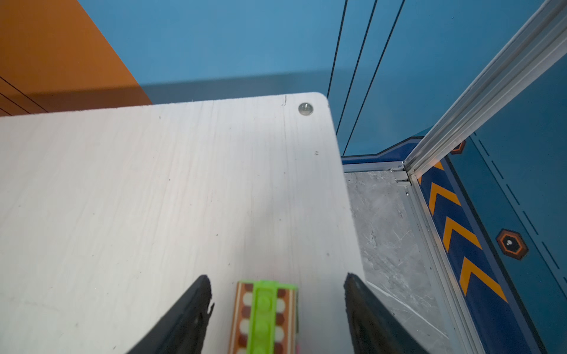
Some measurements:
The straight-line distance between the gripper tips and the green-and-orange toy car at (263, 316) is 21 millimetres.
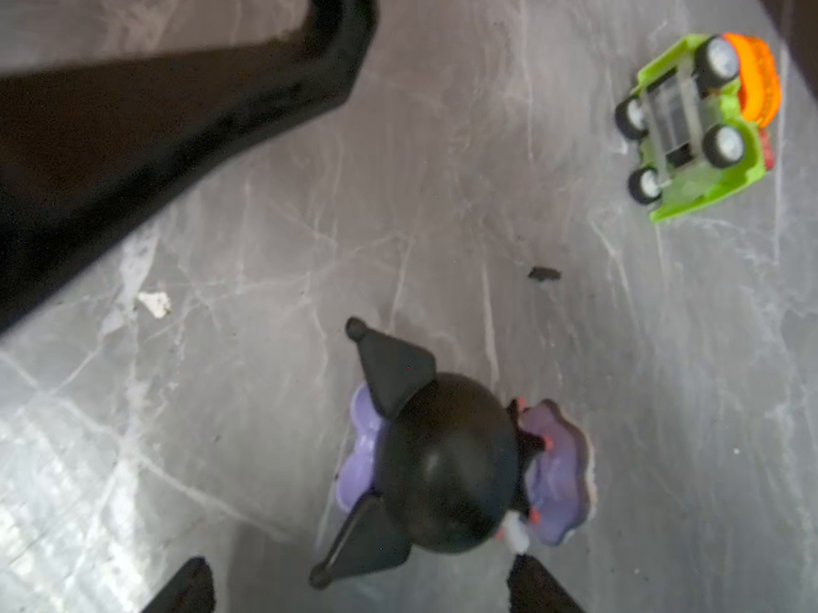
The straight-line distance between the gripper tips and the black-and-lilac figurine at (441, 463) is 29 millimetres.
